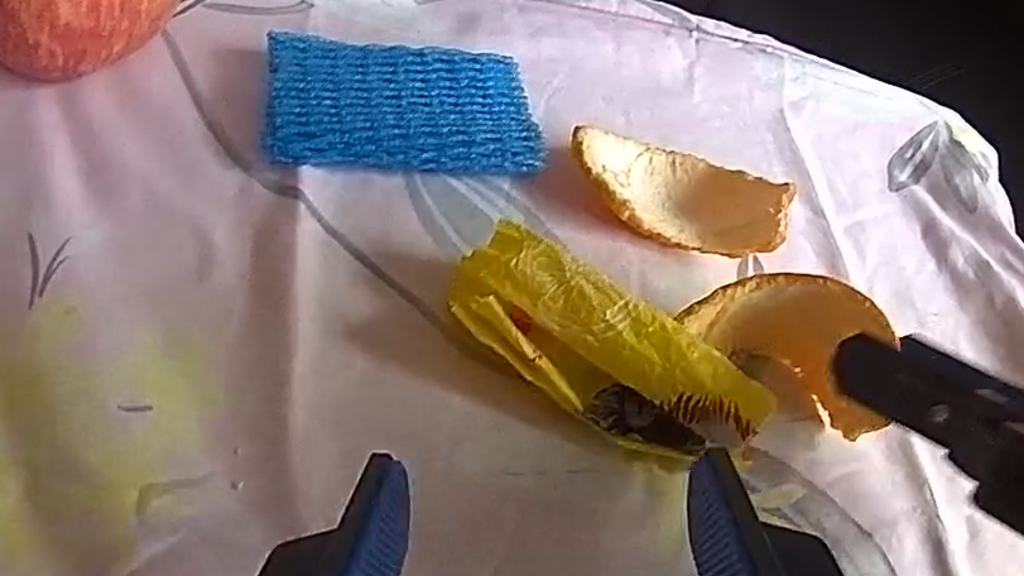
Width across the yellow wrapper at (597, 351), please.

3.5 centimetres

Report the longest visible dimension of the yellow wrapper at (597, 351).

7.9 centimetres

